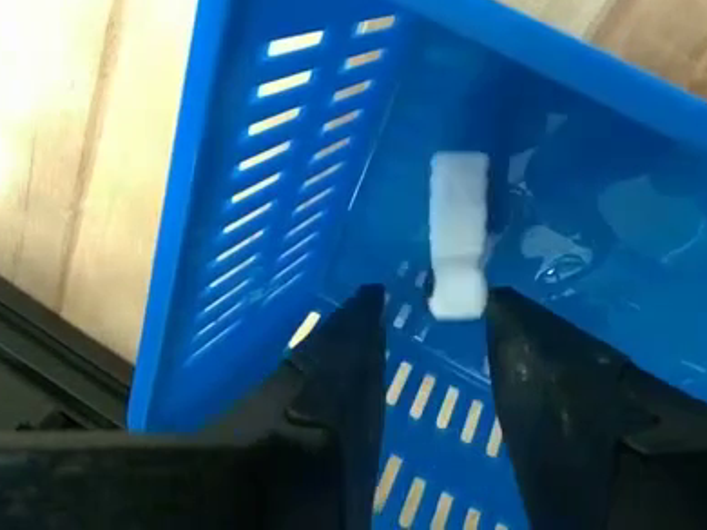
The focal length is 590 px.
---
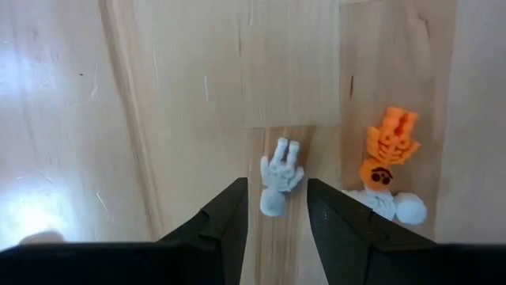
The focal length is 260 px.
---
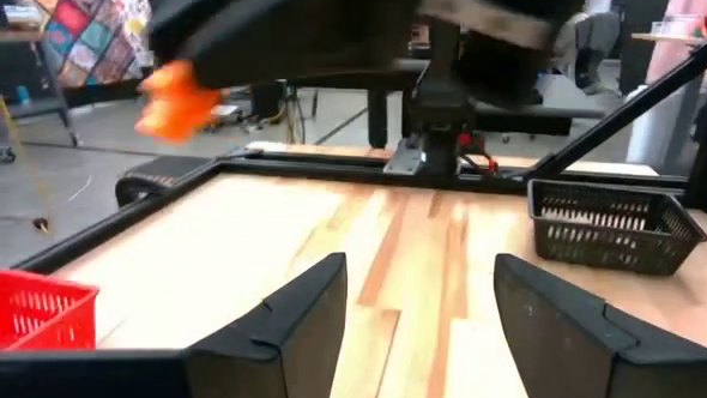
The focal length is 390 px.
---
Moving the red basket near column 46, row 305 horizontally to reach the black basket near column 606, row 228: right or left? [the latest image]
Right.
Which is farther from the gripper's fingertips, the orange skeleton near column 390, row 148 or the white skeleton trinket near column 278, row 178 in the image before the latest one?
The orange skeleton.
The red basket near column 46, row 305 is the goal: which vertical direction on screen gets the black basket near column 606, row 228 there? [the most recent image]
Down.
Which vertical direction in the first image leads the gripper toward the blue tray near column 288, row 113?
Up.
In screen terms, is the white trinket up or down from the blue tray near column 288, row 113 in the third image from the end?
Down.
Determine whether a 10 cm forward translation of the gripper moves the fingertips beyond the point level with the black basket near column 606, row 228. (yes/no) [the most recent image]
No.
